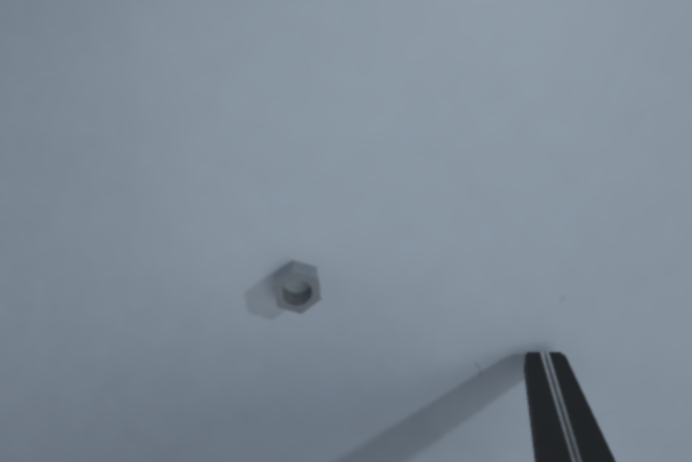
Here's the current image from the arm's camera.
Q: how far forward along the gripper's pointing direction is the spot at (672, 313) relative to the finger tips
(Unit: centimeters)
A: 0.7 cm
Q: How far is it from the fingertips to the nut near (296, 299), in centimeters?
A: 6.3 cm
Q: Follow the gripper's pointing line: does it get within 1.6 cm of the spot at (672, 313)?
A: No
